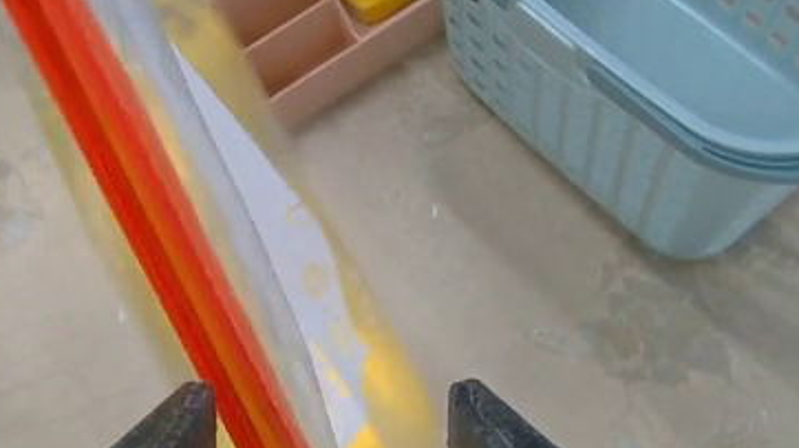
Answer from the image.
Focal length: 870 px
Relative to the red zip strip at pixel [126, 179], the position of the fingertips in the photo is lower.
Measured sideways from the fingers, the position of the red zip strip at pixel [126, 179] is 3.1 centimeters left.
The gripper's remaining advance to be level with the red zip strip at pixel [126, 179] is 1.6 centimeters.
